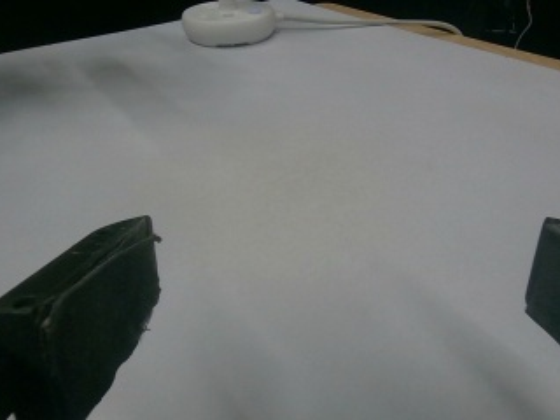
Kindly provide the distance between the sheet at 343,296 and the point at 490,125. In meters, please. Round it. Use a full sentence.
Answer: Taking depth into account, the sheet at 343,296 and the point at 490,125 are 0.21 m apart.
What's the depth to the sheet at 343,296? In meters, please. Round it. Use a full sentence.
Answer: The camera depth at the sheet at 343,296 is 0.18 m.
Along the viewing direction, how far away is the point at 513,387? In meters, please. Round it. Use a full sentence.
Answer: The distance between the lens and the point at 513,387 is 0.14 m.
Which is at less depth: the point at 263,161 or the point at 125,90? Use a full sentence.
Answer: Of the point at 263,161 and the point at 125,90, the lower depth value goes to the point at 263,161.
Tell me the distance from the viewpoint to the point at 97,205. In meters, please. Round it. Use a full sentence.
Answer: The distance from the camera to the point at 97,205 is 0.24 m.
Which is nearest the camera out of the point at 490,125 and the point at 329,76? Use a full sentence.
Answer: Looking at the point at 490,125 and the point at 329,76, what sits nearer the lens is the point at 490,125.
How much is the distance from the point at 97,205 to the point at 329,354? In meters, please. Round it. Reply in plain English.
Answer: Straight-line distance, the point at 97,205 to the point at 329,354: 0.17 m.
Compute the depth of the point at 329,354 in camera coordinates. In meters, please. Round it. Use a full sentence.
Answer: The depth of the point at 329,354 is 0.16 m.
